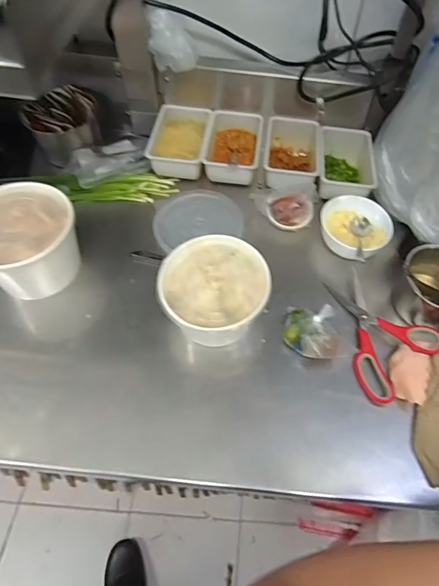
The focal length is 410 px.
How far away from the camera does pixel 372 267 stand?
65.8 centimetres

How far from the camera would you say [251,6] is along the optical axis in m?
0.718

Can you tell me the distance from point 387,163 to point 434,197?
0.477 feet

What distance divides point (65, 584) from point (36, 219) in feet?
3.500

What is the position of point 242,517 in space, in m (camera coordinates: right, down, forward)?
(0.073, 0.597, 1.254)

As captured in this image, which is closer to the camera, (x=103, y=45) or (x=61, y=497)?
(x=103, y=45)

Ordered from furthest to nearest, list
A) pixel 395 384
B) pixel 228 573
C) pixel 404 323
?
pixel 228 573, pixel 404 323, pixel 395 384

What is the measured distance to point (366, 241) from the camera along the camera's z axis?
0.611 meters

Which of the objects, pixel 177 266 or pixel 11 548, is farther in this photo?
pixel 11 548

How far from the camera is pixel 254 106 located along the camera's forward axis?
30.59 inches

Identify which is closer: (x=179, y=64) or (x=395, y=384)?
(x=395, y=384)

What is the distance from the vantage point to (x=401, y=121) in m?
0.577

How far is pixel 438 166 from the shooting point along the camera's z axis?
1.712ft

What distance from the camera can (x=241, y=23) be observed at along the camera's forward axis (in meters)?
0.747

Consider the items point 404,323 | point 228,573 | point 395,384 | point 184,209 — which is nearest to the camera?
point 395,384

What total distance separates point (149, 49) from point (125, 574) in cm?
119.9

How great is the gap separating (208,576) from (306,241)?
976 millimetres

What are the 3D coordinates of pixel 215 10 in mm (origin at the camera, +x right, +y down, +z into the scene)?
(-9, -557, 741)

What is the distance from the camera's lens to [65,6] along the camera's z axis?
0.350 m

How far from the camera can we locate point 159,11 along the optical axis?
57.9 centimetres

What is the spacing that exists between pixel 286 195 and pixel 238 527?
0.983m

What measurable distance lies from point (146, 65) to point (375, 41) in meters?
0.361

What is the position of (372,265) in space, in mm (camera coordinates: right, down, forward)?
(251, -49, 660)
